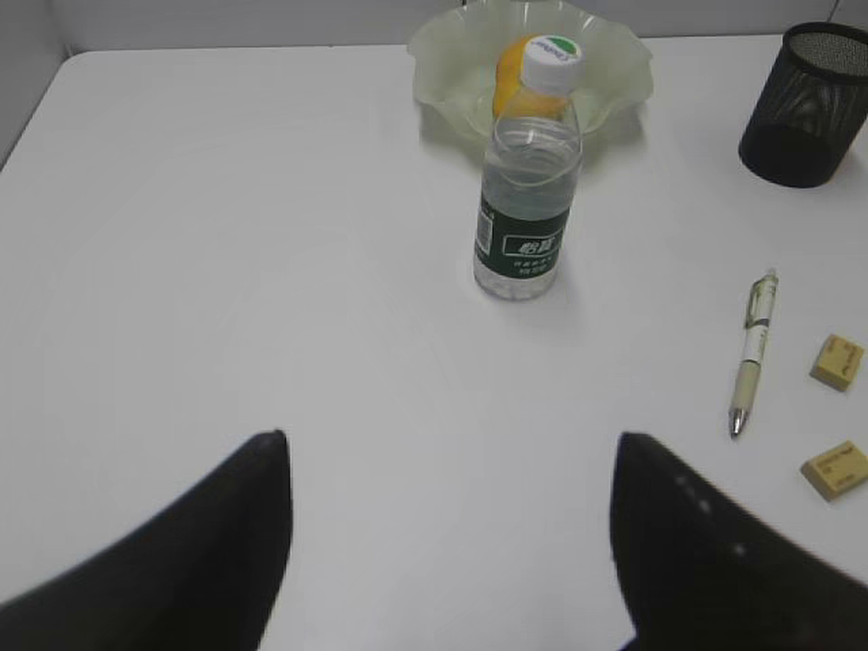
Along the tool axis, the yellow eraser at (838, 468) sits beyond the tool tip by 8 inches.
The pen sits 15 inches from the gripper's fingertips.
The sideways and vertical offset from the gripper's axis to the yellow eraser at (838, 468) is 8 inches to the right and 5 inches down.
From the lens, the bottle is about 15 inches away.
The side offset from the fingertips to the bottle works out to 2 inches to the right.
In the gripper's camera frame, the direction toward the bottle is up.
